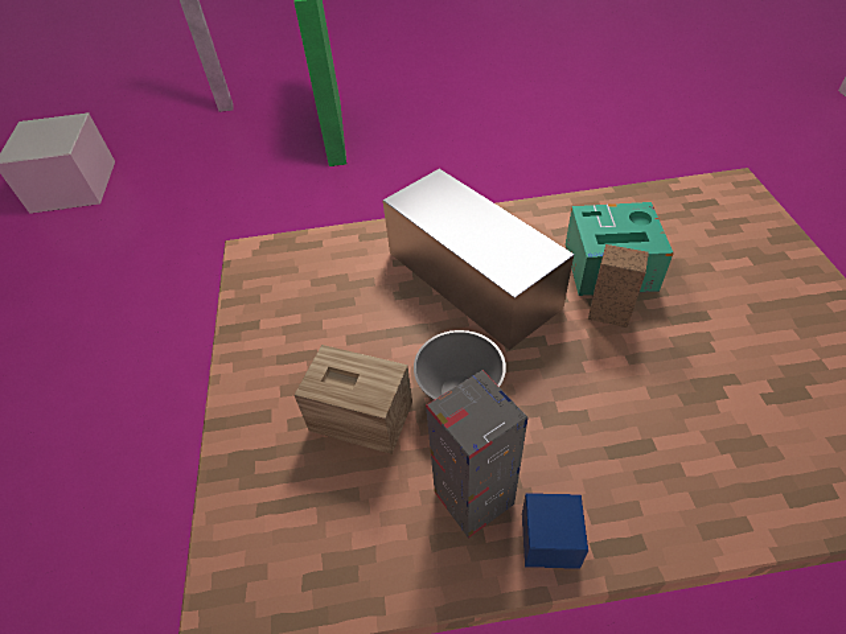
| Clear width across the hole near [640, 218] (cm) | 2.6 cm |
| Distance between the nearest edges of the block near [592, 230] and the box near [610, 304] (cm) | 0.8 cm |
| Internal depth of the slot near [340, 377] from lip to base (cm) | 0.8 cm |
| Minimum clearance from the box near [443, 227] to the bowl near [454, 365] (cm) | 3.2 cm |
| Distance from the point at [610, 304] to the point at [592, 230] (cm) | 9.5 cm |
